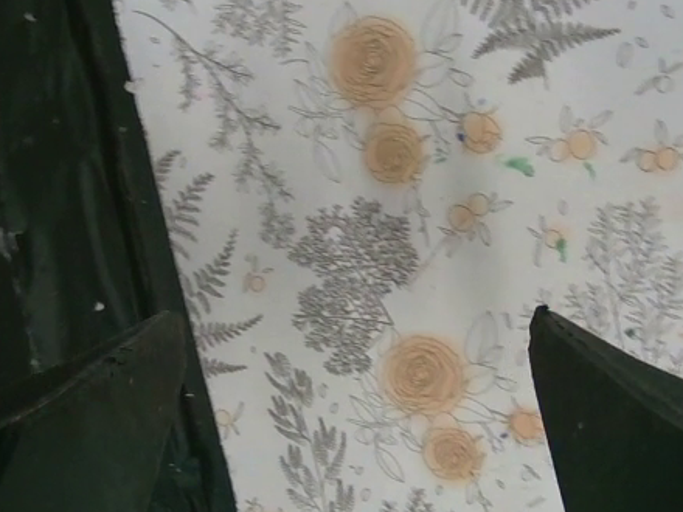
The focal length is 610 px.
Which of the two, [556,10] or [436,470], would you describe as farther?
[436,470]

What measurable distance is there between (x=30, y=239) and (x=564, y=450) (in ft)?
0.94

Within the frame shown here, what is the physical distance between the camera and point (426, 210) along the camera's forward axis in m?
0.28

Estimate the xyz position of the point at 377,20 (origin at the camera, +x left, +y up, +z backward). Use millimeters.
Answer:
(-16, 104, -268)

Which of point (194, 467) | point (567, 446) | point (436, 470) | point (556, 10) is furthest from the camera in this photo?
point (194, 467)

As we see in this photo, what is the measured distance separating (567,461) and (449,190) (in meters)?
0.17

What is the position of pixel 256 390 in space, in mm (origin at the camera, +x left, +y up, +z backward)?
(42, -67, -307)

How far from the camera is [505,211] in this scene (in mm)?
272

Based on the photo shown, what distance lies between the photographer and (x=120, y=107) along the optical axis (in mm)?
298

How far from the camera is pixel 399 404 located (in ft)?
0.97

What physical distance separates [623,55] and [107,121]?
240mm

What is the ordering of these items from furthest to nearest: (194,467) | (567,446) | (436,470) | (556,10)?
(194,467), (436,470), (556,10), (567,446)

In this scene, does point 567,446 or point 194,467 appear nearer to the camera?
point 567,446

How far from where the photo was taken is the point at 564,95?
259 millimetres

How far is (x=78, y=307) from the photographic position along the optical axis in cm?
31.8

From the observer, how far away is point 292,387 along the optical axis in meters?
0.30

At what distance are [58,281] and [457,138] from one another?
21.3 cm

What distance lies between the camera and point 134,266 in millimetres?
311

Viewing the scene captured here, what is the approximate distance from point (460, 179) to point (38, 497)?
0.22 metres

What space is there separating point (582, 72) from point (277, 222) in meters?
0.15

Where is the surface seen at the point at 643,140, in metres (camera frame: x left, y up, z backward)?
(-0.130, 0.050, -0.257)

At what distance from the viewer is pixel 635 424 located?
0.297 feet
